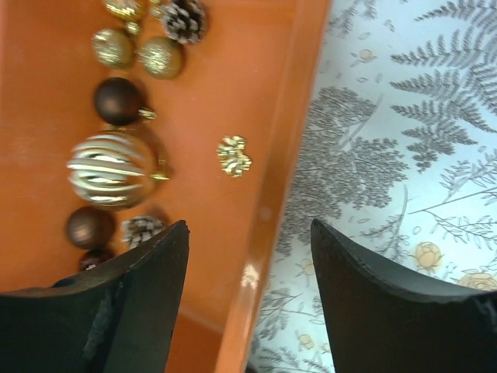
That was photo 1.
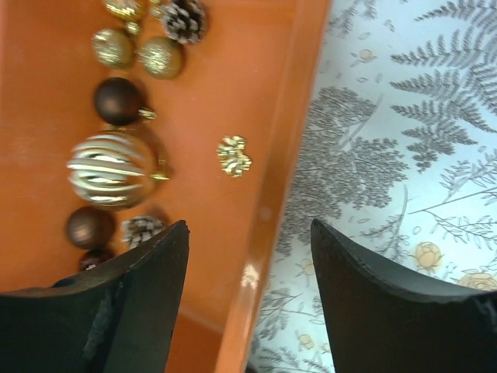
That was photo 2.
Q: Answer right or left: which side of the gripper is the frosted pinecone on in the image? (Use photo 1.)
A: left
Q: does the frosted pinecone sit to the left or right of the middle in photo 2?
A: left
